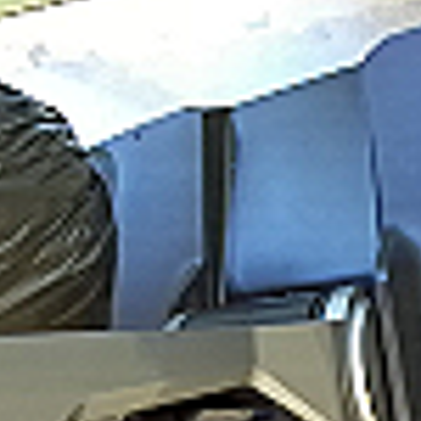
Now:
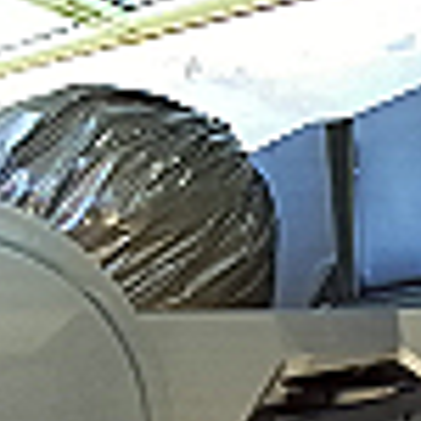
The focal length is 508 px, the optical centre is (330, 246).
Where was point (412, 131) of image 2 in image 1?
[294, 130]
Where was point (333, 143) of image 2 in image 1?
[208, 133]
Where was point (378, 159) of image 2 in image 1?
[257, 157]
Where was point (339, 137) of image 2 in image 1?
[215, 127]
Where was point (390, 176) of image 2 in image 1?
[268, 176]
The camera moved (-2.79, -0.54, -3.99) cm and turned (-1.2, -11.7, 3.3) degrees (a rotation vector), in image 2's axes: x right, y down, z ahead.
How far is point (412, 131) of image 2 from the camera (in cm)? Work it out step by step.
In image 1: (294, 130)
Lens distortion: small
Corrected for the turn = (294, 130) rotated by (1.2, 11.7, -3.3) degrees = (391, 117)
Shift in x = 391 − 412 = -21 px
Pixels from centre = 391 − 330 = 61 px
Depth = (focal length × move right − pixels from centre × move ahead) ÷ shift = (508 × (-2.79) − 61 × (-3.99)) ÷ (-21) = (-1417.32 − (-243.39)) ÷ (-21) = -1173.93 ÷ (-21) = 55.9 cm
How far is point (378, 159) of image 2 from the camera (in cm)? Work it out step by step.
In image 1: (257, 157)
Lens distortion: small
Corrected for the turn = (257, 157) rotated by (1.2, 11.7, -3.3) degrees = (356, 148)
Shift in x = 356 − 378 = -22 px
Pixels from centre = 356 − 330 = 26 px
Depth = (focal length × move right − pixels from centre × move ahead) ÷ shift = (508 × (-2.79) − 26 × (-3.99)) ÷ (-22) = (-1417.32 − (-103.74)) ÷ (-22) = -1313.58 ÷ (-22) = 59.7 cm
